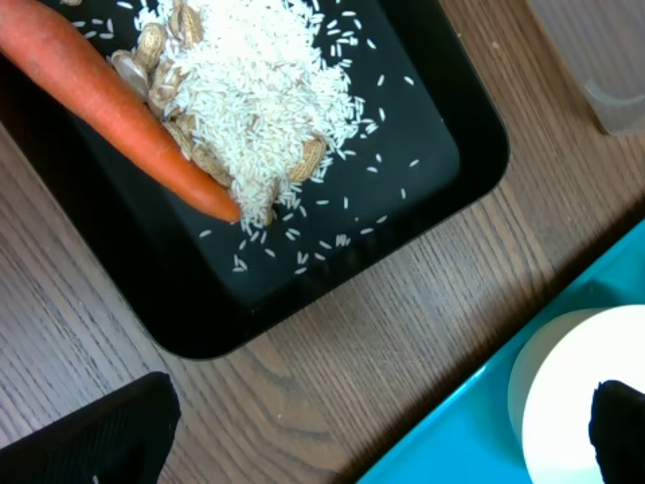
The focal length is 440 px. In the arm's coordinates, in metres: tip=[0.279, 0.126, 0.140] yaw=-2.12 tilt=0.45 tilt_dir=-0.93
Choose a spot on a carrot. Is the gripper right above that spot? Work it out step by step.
Carrot: pixel (36, 38)
Where the gripper would land: (335, 293)
Error right in the image: about -0.128 m
Error up in the image: about 0.113 m
Image right, in the arm's axes = (cos(yaw), sin(yaw)) = (cos(-2.12), sin(-2.12)) = (-0.522, -0.853)
Image up, in the arm's axes = (-sin(yaw), cos(yaw)) = (0.853, -0.522)
Move = error right * image right + error up * image up = -0.128 * (-0.522, -0.853) + 0.113 * (0.853, -0.522) = (0.163, 0.050) m
New position = tip + move = (0.279, 0.126) + (0.163, 0.050) = (0.442, 0.176) m
Distance to move = sqrt(0.163^2 + 0.050^2) = 0.170 m
Lined up (within 0.02 m)? 0.170 >= 0.02, so no
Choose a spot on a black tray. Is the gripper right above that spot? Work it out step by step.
Black tray: pixel (206, 307)
Where the gripper would land: (335, 293)
Error right in the image: about -0.068 m
Error up in the image: about -0.006 m
Image right, in the arm's axes = (cos(yaw), sin(yaw)) = (cos(-2.12), sin(-2.12)) = (-0.522, -0.853)
Image up, in the arm's axes = (-sin(yaw), cos(yaw)) = (0.853, -0.522)
Move = error right * image right + error up * image up = -0.068 * (-0.522, -0.853) + (-0.006) * (0.853, -0.522) = (0.030, 0.061) m
New position = tip + move = (0.279, 0.126) + (0.030, 0.061) = (0.309, 0.187) m
Distance to move = sqrt(0.030^2 + 0.061^2) = 0.068 m
Lined up (within 0.02 m)? 0.068 >= 0.02, so no
